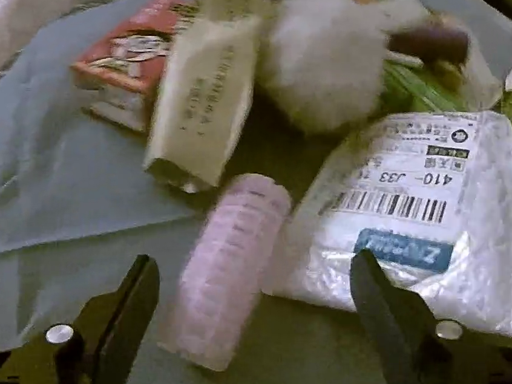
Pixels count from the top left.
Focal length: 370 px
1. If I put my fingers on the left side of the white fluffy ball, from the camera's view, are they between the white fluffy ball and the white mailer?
no
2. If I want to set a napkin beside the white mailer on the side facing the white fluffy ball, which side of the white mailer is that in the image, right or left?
left
